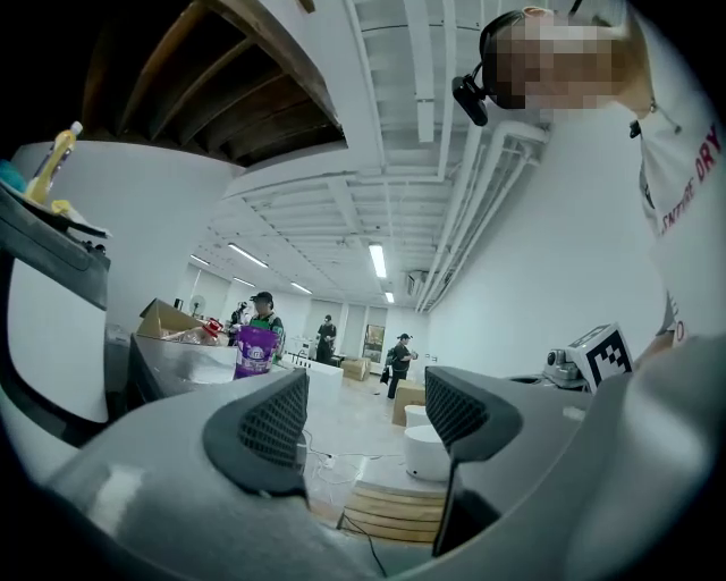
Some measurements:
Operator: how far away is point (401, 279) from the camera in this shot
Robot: ~4070 millimetres.
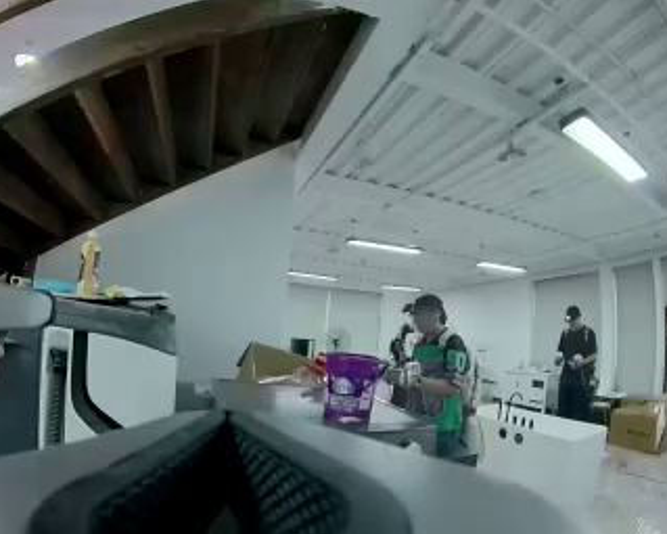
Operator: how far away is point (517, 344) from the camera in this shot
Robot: ~5164 millimetres.
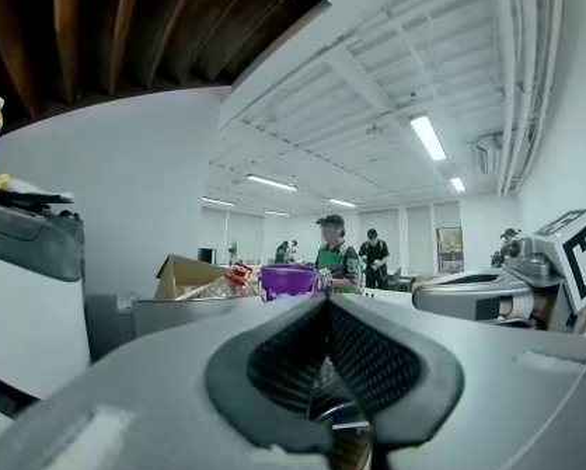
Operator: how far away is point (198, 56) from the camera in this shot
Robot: ~1229 millimetres.
